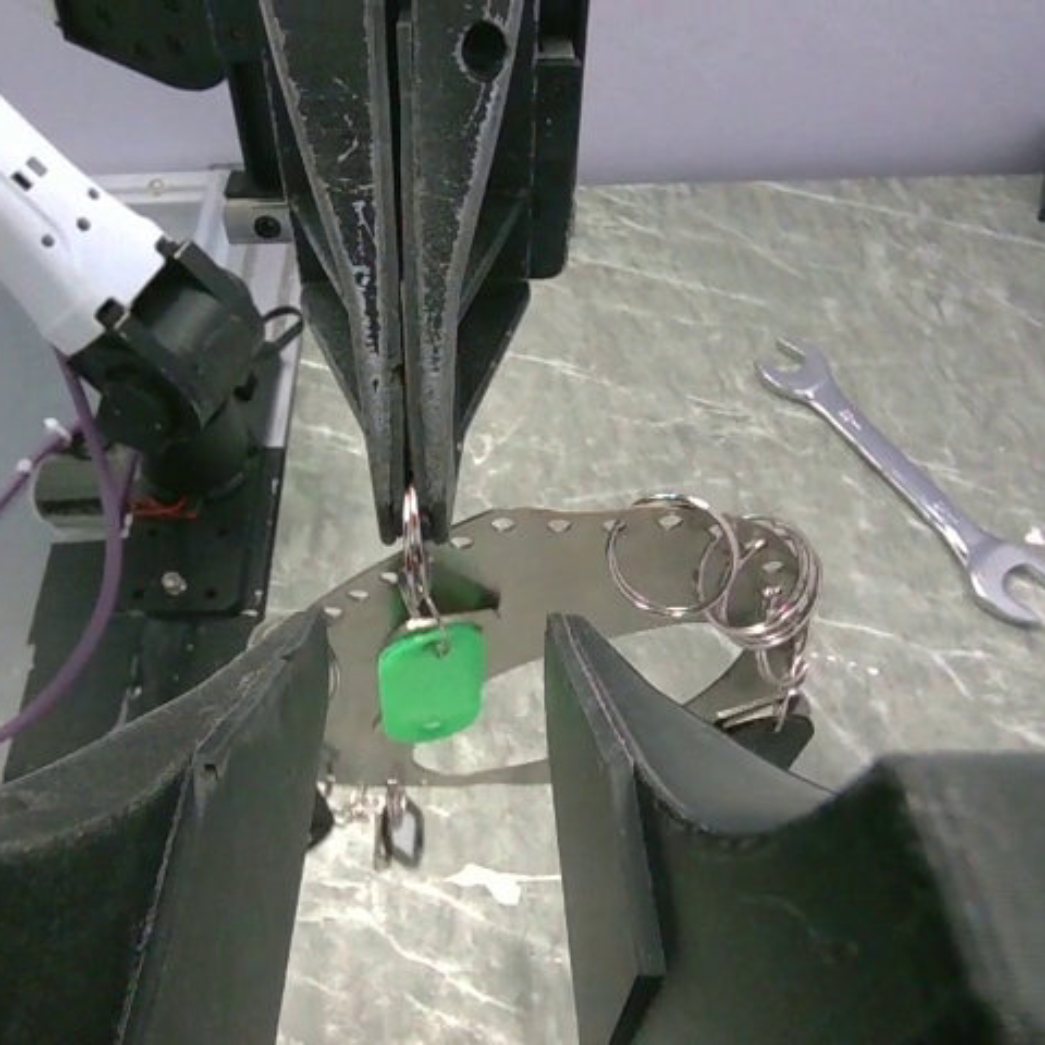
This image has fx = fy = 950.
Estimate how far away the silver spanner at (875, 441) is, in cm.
58.0
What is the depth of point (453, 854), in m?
0.45
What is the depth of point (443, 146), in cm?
15.6
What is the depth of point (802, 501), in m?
0.55
